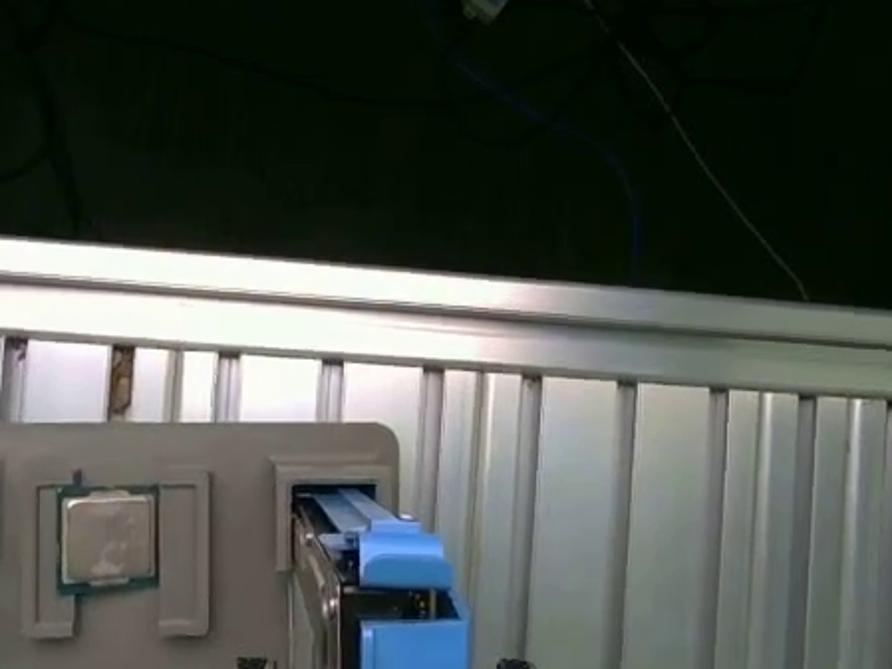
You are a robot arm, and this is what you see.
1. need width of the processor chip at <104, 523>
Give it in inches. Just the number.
1.3
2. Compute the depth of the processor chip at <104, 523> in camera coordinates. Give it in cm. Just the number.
27.9
